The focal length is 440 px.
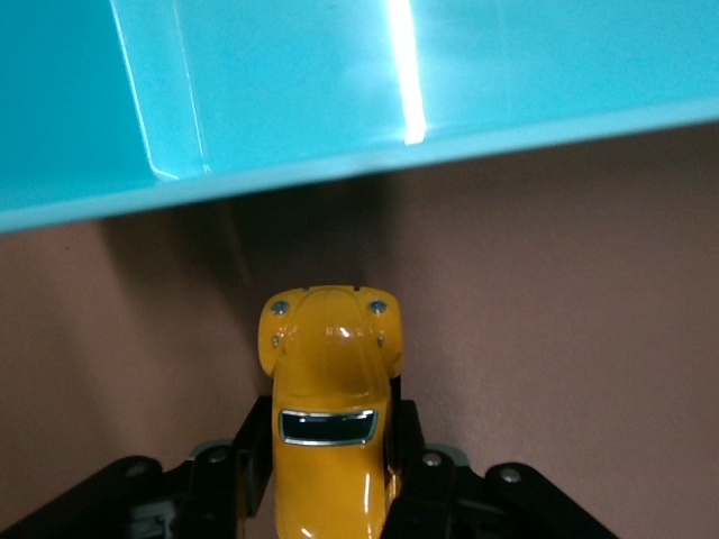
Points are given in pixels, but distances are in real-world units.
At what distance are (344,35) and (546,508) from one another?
0.17 m

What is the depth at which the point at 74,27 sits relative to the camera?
14.5 centimetres

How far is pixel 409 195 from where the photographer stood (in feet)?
0.60

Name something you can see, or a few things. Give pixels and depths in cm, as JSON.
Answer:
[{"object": "yellow beetle car", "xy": [331, 372], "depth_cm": 13.4}]

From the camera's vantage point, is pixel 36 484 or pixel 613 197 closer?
pixel 613 197

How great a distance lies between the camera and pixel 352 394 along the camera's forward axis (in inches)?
5.21

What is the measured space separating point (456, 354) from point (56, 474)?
19.9cm

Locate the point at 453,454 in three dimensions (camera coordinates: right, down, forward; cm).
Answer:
(3.1, 6.2, 15.0)

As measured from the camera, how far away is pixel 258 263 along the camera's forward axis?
189 millimetres

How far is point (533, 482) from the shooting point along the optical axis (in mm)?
107

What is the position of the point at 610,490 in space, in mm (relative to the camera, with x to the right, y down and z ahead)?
(120, 105, 209)

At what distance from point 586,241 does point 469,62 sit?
90 mm

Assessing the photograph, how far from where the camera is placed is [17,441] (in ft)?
0.67

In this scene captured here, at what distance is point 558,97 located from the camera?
177mm

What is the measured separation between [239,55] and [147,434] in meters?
0.17

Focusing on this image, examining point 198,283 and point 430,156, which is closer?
point 430,156

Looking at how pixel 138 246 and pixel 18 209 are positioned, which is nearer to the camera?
pixel 18 209

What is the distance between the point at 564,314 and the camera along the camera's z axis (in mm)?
193
